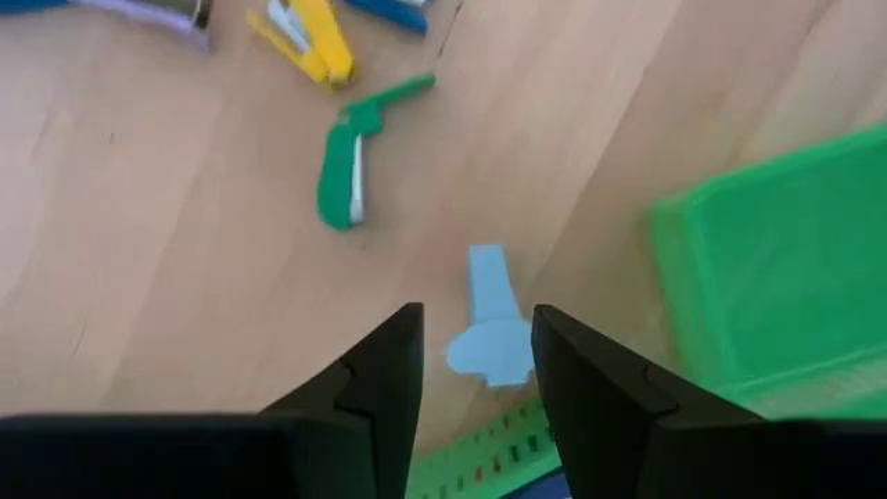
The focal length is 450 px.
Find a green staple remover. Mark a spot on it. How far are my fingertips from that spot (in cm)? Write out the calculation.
Where the fingertips would meet: at (485, 326), depth ≈ 10.9 cm
Green staple remover: at (347, 160), depth ≈ 16.3 cm
Ahead = object depth − fingertip depth = 16.3 − 10.9 = 5.4 cm
Right of the fingertips ≈ -4.5 cm
Down from the fingertips ≈ -5.1 cm
Straight-line distance = √(ahead² + right² + down²) = √(5.4² + (-4.5)² + (-5.1)²) = 8.7 cm
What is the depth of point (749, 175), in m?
0.175
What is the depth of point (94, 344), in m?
0.186
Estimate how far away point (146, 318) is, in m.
0.185
